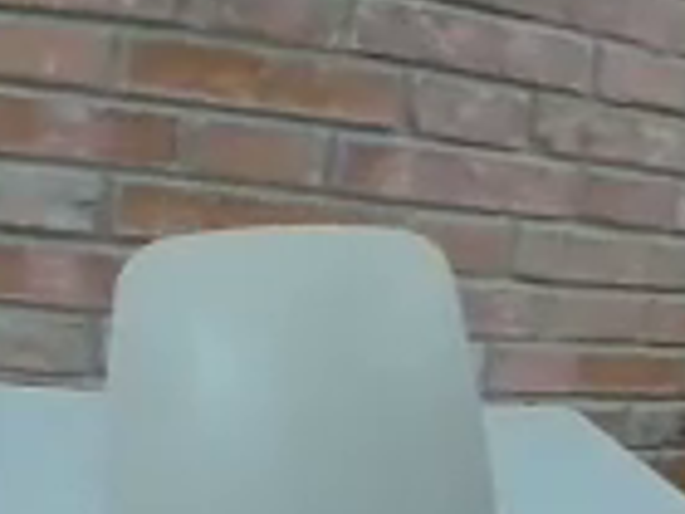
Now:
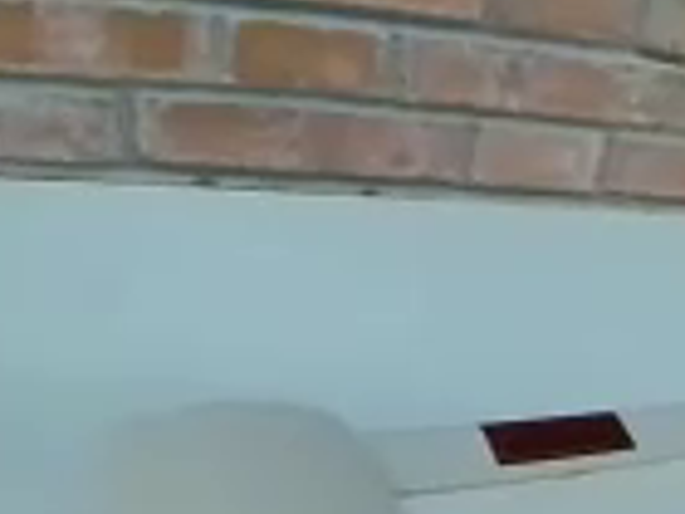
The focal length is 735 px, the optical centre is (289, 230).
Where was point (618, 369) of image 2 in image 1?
out of view
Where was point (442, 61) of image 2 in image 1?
hidden
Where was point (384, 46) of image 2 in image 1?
hidden
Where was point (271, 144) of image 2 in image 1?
hidden
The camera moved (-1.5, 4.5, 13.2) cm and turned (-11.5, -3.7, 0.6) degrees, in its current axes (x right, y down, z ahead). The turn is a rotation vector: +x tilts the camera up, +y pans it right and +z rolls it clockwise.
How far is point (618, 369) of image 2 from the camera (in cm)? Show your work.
Same point in image 1: out of view, so can't triangulate
Depth: about 34.1 cm
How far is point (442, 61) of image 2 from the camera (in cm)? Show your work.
Same point in image 1: hidden, so can't triangulate
Depth: about 50.3 cm
